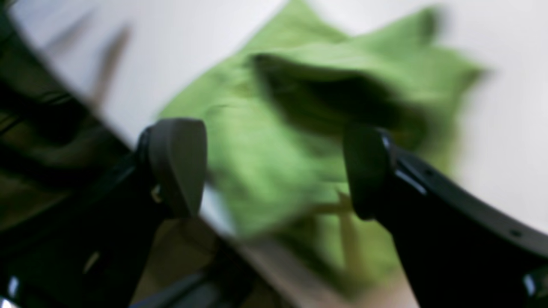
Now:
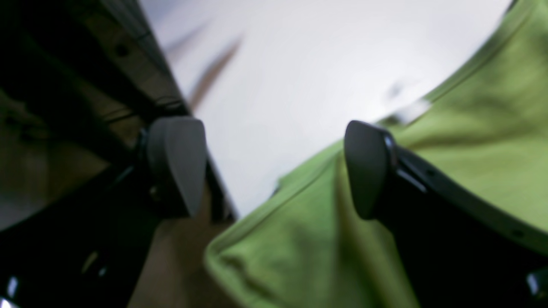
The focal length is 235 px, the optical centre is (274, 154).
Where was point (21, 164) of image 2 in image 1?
out of view
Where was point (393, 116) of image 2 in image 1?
[258, 52]
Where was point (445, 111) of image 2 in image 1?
[290, 43]
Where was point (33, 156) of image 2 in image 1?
out of view
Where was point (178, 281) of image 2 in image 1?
hidden
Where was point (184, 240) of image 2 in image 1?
hidden
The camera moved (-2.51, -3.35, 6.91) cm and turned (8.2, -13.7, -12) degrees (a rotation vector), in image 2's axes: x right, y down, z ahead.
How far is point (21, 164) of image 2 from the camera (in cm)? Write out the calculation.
Same point in image 1: out of view, so can't triangulate
Estimated depth ≈ 134.1 cm
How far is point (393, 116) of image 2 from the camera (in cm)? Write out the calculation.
Same point in image 1: (258, 52)
Lens distortion: small
Without the rotation = (258, 52) rotated by (-8.2, 13.7, 12) degrees = (331, 93)
Shift in x = 331 − 393 = -62 px
Pixels from centre = 331 − 274 = 57 px
Depth = (focal length × move right − pixels from centre × move ahead) ÷ shift = (235 × (-2.51) − 57 × 6.91) ÷ (-62) = (-589.85 − 393.87) ÷ (-62) = -983.72 ÷ (-62) = 15.9 cm
